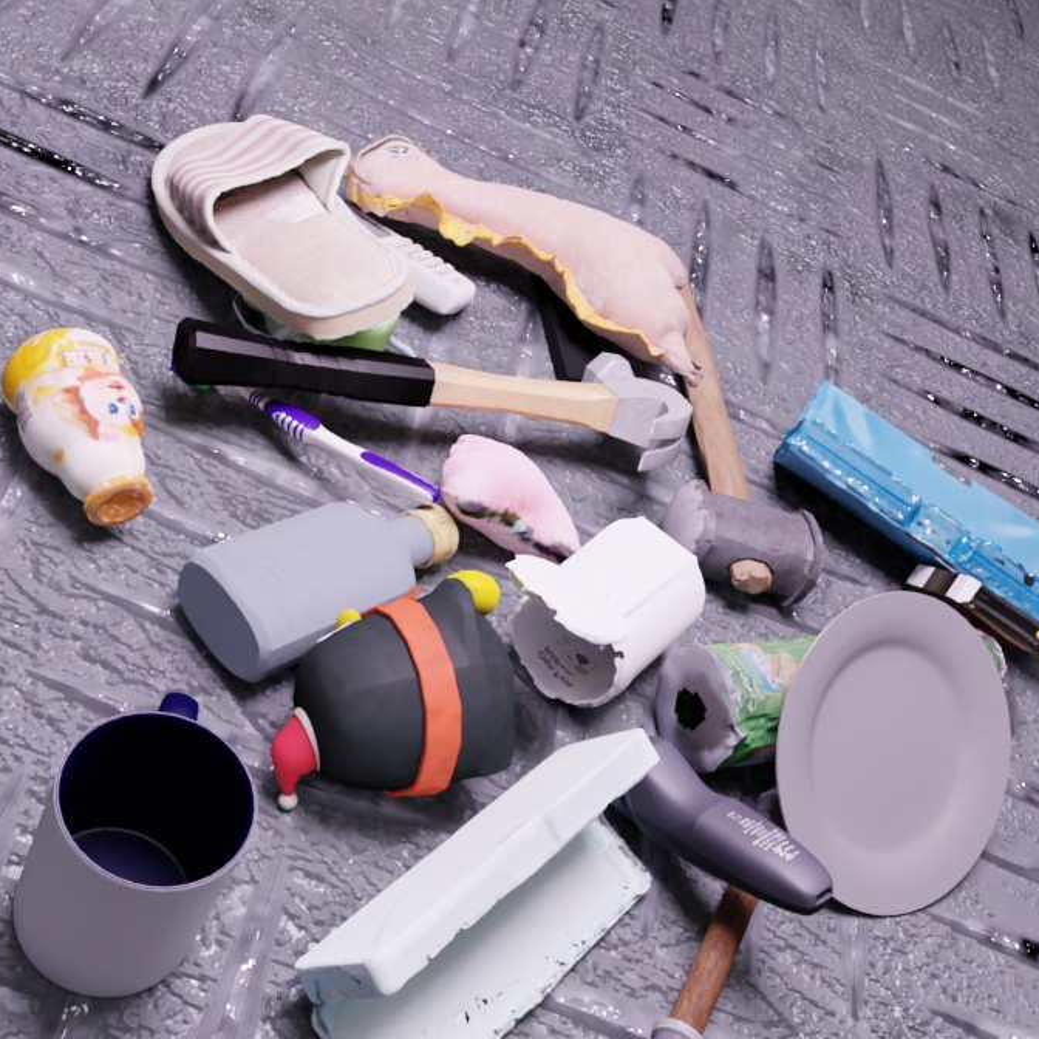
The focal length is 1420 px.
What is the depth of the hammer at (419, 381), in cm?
86.1
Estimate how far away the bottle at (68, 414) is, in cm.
74.4
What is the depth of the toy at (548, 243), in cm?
99.0
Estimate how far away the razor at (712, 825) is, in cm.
71.2
